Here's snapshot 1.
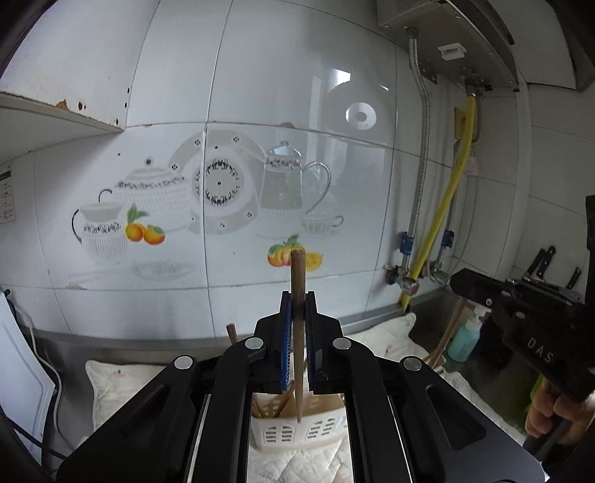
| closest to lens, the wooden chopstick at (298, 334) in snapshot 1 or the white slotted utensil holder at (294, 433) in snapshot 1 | the wooden chopstick |
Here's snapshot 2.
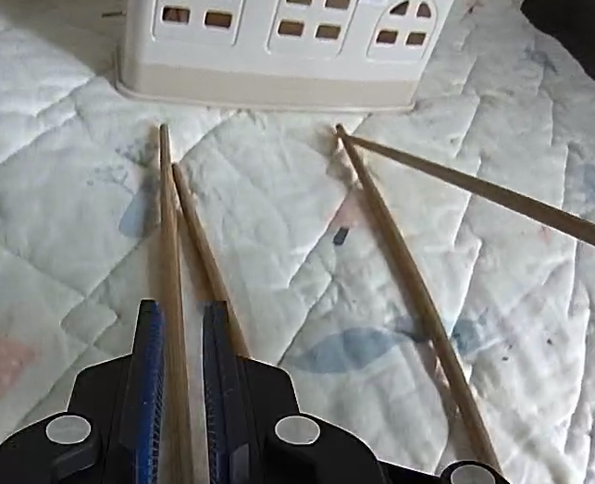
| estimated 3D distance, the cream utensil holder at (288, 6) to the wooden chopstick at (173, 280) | 15 cm |
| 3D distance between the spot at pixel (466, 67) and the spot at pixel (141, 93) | 27 cm |
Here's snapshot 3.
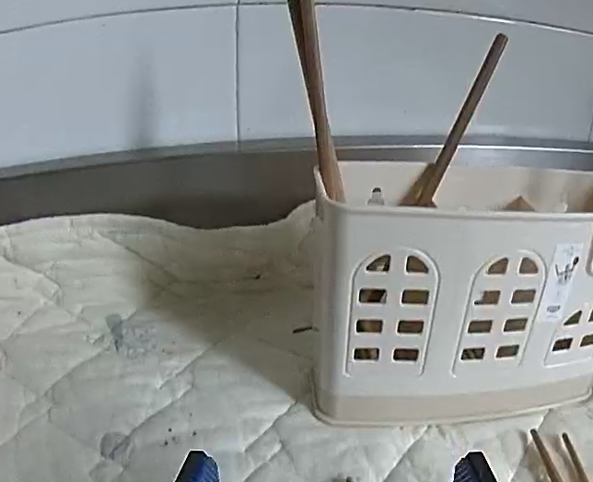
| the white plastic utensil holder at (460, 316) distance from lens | 29 cm |
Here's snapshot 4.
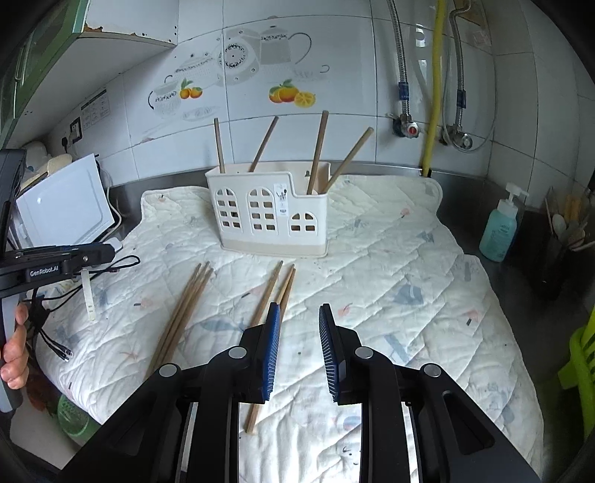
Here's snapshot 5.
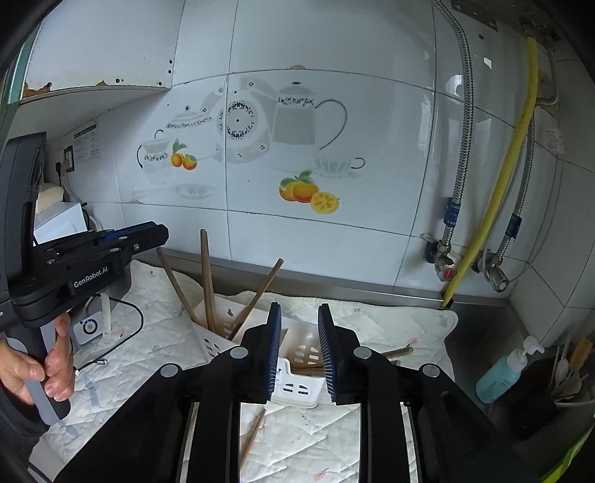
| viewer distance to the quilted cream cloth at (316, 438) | 26 cm |
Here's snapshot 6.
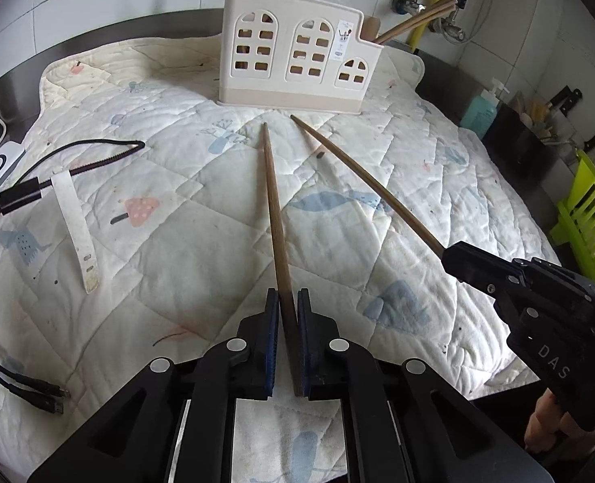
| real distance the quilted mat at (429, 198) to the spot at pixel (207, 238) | 20 cm |
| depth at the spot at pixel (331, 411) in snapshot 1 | 23 cm |
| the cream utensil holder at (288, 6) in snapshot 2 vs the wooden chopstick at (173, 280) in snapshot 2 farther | the cream utensil holder |
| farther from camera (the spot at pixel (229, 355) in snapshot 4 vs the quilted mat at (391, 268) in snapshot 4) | the quilted mat at (391, 268) in snapshot 4 |
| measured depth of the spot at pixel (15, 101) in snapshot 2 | 26 cm |
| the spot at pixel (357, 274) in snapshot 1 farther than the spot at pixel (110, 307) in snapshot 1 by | 17 cm |
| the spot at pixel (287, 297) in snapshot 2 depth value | 24 cm |
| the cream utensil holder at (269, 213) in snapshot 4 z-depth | 34 cm |
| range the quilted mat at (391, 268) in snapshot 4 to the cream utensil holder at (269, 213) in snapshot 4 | 20 cm |
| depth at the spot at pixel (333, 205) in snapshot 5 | 36 cm |
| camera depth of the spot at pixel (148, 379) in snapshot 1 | 30 cm |
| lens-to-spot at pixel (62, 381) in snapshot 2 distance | 18 cm |
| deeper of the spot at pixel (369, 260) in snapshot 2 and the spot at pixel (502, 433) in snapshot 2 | the spot at pixel (369, 260) in snapshot 2 |
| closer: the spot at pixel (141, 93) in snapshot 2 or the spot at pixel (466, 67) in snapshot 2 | the spot at pixel (141, 93) in snapshot 2 |
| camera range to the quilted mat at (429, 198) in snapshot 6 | 22 cm |
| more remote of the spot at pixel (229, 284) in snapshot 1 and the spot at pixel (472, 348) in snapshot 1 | the spot at pixel (472, 348) in snapshot 1 |
